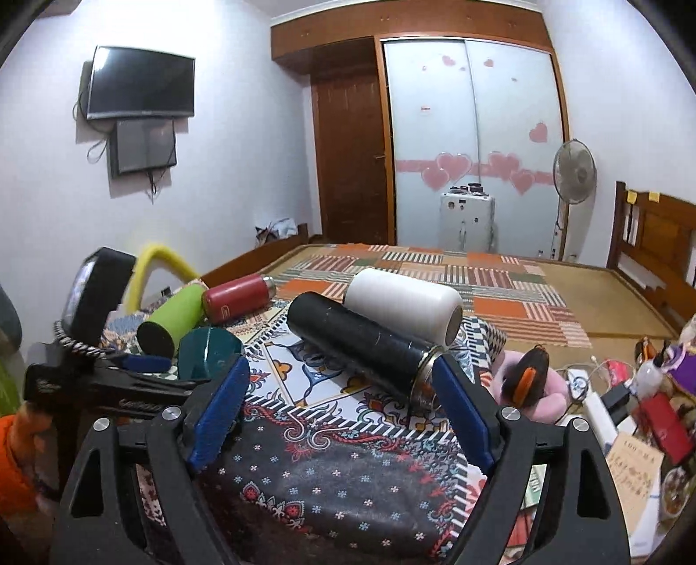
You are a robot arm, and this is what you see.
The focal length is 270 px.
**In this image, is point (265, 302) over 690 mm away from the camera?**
no

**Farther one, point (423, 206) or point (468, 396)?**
point (423, 206)

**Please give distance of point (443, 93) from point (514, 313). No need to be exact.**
1855 mm

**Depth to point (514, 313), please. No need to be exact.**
730 mm

